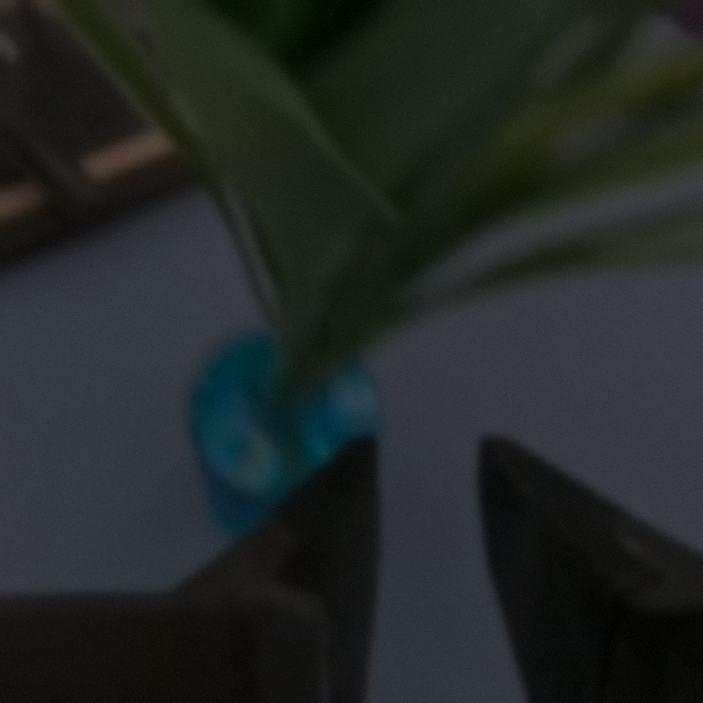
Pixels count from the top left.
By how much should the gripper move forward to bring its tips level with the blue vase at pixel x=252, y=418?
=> 87 mm
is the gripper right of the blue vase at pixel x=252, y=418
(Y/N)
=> Y
